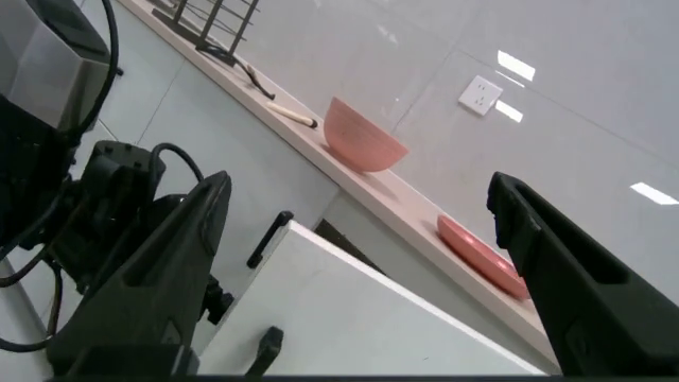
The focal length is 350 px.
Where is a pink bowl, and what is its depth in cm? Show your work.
Location: (366, 149)
Edges: (324, 119), (390, 165)
Apparent span = √((390 − 324)² + (165 − 119)²) = 80 px
Real span ≈ 12.0 cm
Distance = focal length × real span ÷ apparent span = 350 × 12.0 ÷ 80 = 52.5 cm
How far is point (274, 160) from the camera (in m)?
0.504
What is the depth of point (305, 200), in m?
0.478
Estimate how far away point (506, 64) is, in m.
0.902
